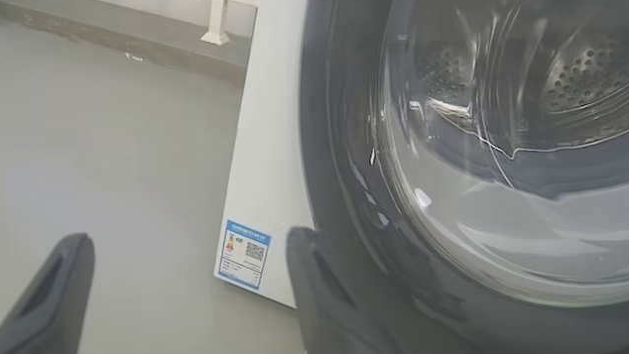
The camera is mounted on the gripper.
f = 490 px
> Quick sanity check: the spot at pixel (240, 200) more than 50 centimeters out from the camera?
Yes
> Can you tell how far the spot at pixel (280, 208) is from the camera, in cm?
Approximately 62.2 centimeters
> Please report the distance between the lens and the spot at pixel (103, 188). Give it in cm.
Approximately 84.9 centimeters
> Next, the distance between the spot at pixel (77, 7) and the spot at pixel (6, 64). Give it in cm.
Approximately 30.6 centimeters
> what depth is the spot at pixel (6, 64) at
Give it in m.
Approximately 1.170 meters
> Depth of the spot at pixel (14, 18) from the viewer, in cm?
Approximately 133.7 centimeters
